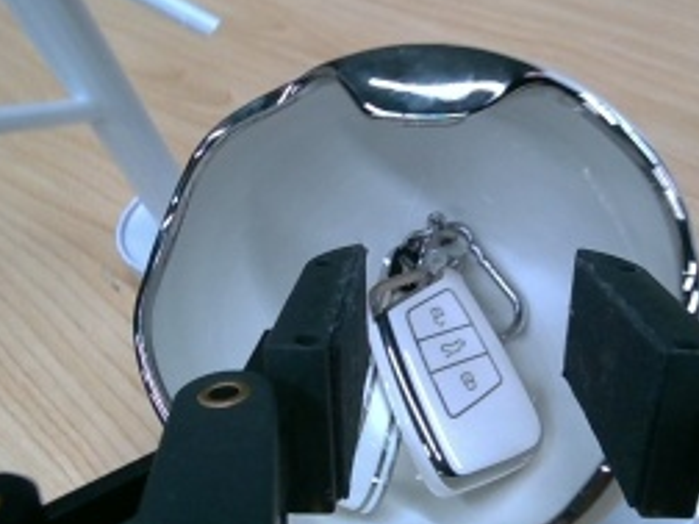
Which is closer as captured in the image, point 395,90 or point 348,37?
point 395,90

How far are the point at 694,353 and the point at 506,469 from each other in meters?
0.10

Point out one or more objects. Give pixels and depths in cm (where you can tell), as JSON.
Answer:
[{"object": "metal ring", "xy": [453, 259]}, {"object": "white key fob", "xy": [459, 383], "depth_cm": 16.7}, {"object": "white bowl", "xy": [251, 181], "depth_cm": 17.8}]

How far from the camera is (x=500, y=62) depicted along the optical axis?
0.13 metres

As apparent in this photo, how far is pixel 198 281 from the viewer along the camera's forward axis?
0.17 metres

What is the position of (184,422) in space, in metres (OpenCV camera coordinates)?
(-0.018, 0.018, 0.068)

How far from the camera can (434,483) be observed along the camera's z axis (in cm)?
15.6

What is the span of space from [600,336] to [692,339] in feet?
0.06

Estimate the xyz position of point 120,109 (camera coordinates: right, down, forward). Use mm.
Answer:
(-77, -52, 216)

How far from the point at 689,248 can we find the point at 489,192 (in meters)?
0.08

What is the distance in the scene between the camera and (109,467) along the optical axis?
0.745 ft

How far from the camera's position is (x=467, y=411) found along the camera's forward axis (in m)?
0.16

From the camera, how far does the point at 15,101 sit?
37.7 centimetres

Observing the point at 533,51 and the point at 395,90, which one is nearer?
the point at 395,90

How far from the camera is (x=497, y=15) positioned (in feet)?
1.11

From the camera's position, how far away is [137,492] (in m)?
0.07

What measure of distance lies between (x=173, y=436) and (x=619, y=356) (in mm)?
59

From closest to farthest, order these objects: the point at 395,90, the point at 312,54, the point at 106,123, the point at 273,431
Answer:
1. the point at 273,431
2. the point at 395,90
3. the point at 106,123
4. the point at 312,54
